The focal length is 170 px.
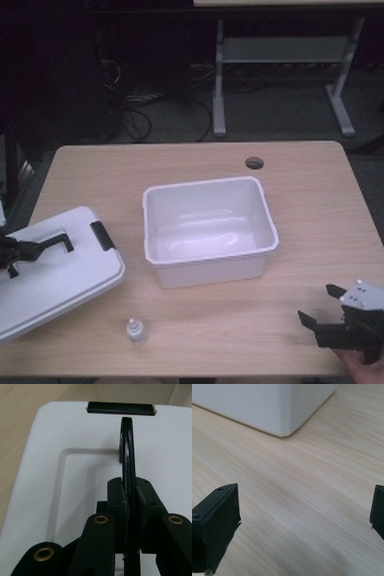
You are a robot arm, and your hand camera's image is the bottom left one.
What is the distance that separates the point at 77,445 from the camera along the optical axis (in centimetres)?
16.4

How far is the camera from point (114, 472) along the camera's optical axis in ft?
0.51

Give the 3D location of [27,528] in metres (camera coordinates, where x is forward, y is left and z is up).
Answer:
(0.118, 0.044, -0.032)

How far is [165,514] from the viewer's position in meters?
0.07

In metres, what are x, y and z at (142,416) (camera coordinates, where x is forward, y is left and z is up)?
(0.175, -0.049, 0.066)

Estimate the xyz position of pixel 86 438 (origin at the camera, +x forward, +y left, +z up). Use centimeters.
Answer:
(16.7, 0.9, 3.9)

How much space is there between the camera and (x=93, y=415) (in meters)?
0.18

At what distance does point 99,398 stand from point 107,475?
20.6 cm

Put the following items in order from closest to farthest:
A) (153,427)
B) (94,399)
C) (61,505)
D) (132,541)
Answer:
1. (132,541)
2. (61,505)
3. (153,427)
4. (94,399)

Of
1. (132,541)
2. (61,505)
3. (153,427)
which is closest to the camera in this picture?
(132,541)

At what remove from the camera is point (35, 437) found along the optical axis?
17.0 cm

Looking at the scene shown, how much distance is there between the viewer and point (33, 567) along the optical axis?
0.05m

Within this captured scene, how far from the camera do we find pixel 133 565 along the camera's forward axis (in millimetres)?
81

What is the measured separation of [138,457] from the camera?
154 millimetres

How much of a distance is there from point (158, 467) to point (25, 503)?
11.0 centimetres

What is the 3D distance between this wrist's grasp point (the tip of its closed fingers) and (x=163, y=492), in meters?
0.04

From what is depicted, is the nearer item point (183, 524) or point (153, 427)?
point (183, 524)

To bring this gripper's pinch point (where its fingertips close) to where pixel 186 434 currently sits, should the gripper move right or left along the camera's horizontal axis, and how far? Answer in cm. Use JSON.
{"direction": "right", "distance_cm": 6.9}

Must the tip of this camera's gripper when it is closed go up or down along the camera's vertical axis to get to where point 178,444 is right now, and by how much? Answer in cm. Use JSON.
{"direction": "up", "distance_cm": 4.1}

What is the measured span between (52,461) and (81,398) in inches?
9.65

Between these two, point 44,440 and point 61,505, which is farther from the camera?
point 44,440

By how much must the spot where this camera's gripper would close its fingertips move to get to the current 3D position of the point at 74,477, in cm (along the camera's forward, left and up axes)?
(4.5, 3.9, 0.9)

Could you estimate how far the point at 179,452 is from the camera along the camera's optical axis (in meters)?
0.15

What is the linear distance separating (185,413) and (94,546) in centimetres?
17.8

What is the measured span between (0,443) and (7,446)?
0.02m

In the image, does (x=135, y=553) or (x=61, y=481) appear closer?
(x=135, y=553)

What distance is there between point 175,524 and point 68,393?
36.3 centimetres
